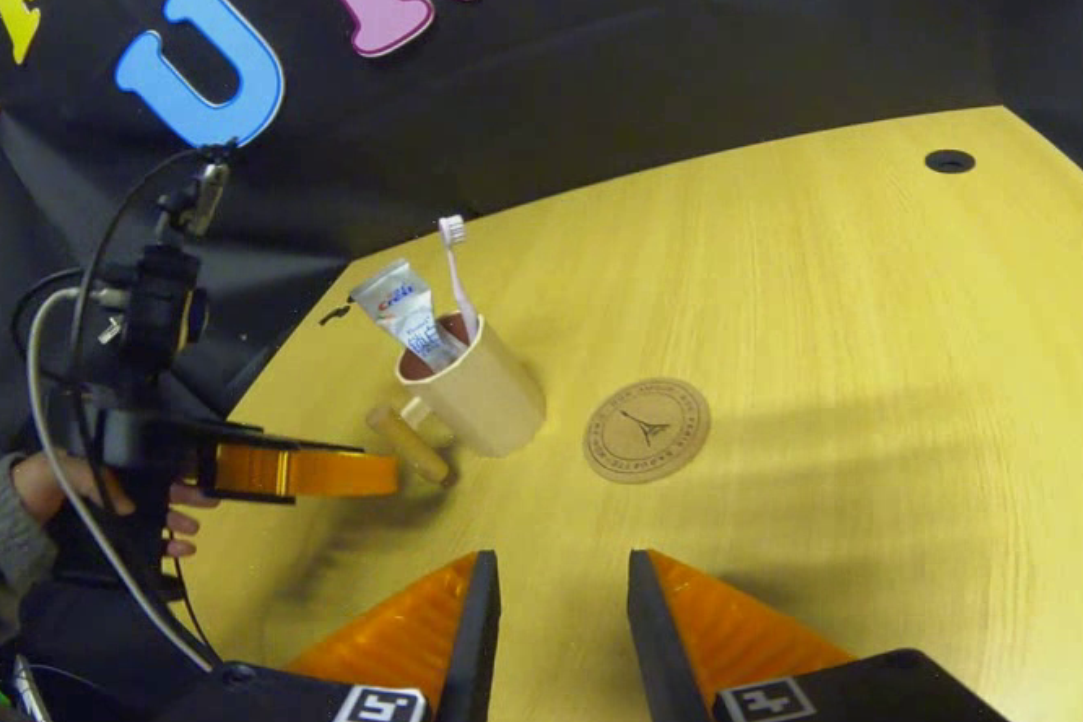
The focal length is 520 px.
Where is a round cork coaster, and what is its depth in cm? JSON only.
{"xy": [646, 428], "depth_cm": 32.9}
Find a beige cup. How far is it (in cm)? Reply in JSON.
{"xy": [480, 395], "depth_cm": 34.5}
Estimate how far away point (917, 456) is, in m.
0.210
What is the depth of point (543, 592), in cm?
26.5
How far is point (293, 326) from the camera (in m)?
1.079
